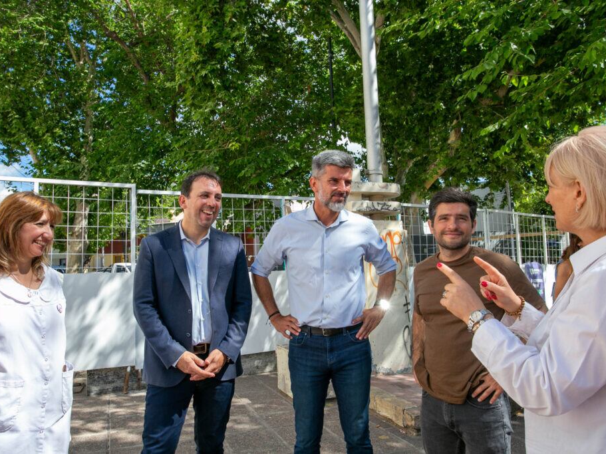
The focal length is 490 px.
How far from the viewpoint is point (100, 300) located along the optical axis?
597cm

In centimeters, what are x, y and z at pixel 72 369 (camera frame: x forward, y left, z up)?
(256, 121, -75)

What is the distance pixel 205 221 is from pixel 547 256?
10786 mm

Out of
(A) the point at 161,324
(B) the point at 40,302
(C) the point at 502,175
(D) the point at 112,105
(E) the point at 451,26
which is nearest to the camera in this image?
(B) the point at 40,302

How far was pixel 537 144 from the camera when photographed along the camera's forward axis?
13098mm

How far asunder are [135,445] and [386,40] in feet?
33.8

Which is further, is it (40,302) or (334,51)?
(334,51)

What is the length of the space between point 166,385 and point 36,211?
1205 mm

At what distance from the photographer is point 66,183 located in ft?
18.5

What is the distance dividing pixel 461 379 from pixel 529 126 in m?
6.24

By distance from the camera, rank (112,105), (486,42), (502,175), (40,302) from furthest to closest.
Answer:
(112,105), (502,175), (486,42), (40,302)

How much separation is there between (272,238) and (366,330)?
89cm

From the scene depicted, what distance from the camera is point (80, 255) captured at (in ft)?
18.6

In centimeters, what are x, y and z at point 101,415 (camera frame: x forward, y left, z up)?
(534, 221, -207)

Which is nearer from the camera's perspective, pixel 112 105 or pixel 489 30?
pixel 489 30

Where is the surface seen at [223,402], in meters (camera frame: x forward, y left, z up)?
(3.01, 0.49, -1.08)

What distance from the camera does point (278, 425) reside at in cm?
496

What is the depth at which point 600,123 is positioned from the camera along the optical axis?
475 inches

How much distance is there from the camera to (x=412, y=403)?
4.95m

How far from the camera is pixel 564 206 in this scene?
153cm

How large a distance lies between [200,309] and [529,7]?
651 centimetres

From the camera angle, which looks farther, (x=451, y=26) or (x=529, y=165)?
(x=529, y=165)

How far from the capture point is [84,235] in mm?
5722
